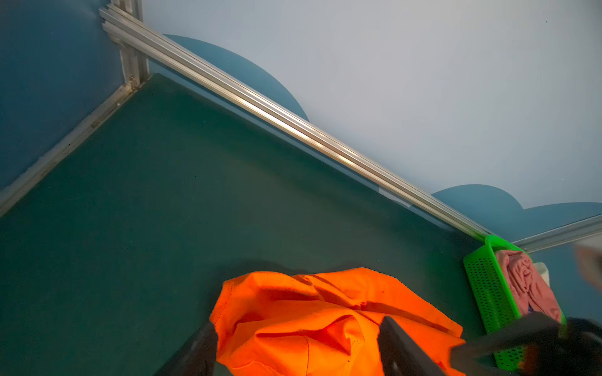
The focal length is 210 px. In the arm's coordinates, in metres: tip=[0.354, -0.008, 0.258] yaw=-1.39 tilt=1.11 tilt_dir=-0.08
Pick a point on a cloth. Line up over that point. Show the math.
Cloth: pixel (295, 325)
Going straight down, the gripper lands at: (208, 341)
Offset right in the picture ≈ 0.092 m
Offset up in the picture ≈ 0.015 m
Picture right, in the arm's axes = (cos(yaw), sin(yaw)) = (cos(-1.39), sin(-1.39)) = (0.180, -0.984)
Picture up, in the arm's axes = (-sin(yaw), cos(yaw)) = (0.984, 0.180)
Move = offset right · picture right + offset up · picture up = 0.092 · (0.180, -0.984) + 0.015 · (0.984, 0.180) = (0.031, -0.088) m
Goal = tip + move = (0.354, -0.008) + (0.031, -0.088) = (0.385, -0.096) m
Distance to move = √(0.031² + (-0.088)²) = 0.093 m
Lined up before moving (within 0.02 m)? 0.093 ≥ 0.02, so no
